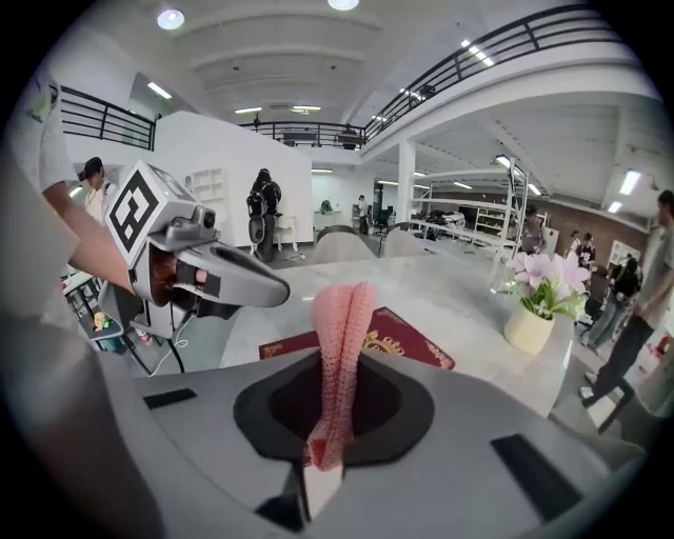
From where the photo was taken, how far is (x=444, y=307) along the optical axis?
350 millimetres

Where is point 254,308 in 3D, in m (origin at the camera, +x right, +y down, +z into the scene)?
(-0.200, 0.097, 0.339)

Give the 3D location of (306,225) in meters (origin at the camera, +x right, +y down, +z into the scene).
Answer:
(-0.774, -0.983, 3.612)

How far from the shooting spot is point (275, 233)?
11.112 feet

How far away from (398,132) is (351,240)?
11.033 feet

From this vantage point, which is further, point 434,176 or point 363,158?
point 363,158

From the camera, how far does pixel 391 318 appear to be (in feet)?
0.832

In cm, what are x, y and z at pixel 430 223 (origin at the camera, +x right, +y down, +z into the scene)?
(151.8, -74.1, 241.8)

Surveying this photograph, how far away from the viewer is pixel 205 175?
2.528 meters

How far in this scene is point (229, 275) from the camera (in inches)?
4.56

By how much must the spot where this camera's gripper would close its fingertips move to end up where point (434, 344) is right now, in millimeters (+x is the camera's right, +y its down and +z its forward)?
(142, 58, 89)

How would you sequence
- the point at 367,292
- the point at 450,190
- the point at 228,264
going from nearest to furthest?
the point at 367,292, the point at 228,264, the point at 450,190

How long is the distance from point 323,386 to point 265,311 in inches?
11.97

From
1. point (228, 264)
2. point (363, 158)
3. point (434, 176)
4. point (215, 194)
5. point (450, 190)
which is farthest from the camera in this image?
point (450, 190)

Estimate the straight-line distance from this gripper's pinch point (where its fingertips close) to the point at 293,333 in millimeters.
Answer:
204

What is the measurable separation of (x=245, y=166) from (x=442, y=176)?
3.842 m

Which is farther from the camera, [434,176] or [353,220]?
[353,220]

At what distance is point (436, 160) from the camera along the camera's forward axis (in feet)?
11.725

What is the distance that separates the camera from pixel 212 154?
243.5 cm

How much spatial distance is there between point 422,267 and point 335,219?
515.3cm

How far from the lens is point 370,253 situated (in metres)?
0.886

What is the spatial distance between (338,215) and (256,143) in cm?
334.6

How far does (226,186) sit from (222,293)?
3.991 m

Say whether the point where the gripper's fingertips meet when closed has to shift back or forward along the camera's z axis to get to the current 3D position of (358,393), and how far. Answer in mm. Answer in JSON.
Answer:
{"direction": "back", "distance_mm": 31}

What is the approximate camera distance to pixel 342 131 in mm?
4084

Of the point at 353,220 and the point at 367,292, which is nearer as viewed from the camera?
the point at 367,292

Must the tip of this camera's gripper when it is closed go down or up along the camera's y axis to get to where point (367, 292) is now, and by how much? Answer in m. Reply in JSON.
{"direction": "up", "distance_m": 0.038}
